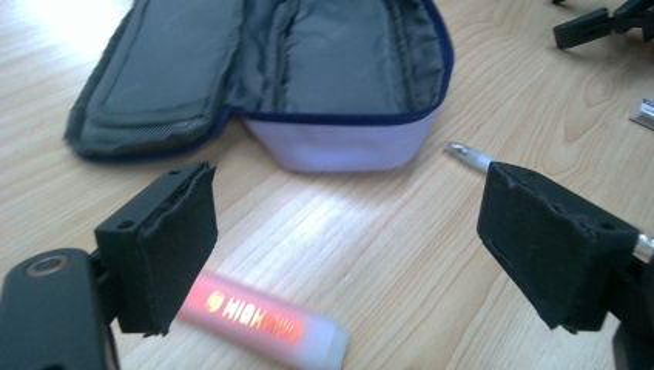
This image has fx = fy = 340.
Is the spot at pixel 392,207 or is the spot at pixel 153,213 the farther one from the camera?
the spot at pixel 392,207
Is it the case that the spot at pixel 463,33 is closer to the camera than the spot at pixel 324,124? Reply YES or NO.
NO
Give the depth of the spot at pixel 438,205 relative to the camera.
around 0.211 m
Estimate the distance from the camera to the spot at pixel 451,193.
around 0.217 m
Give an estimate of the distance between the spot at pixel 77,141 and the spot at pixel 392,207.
around 0.195 m
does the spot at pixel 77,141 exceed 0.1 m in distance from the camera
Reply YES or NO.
YES
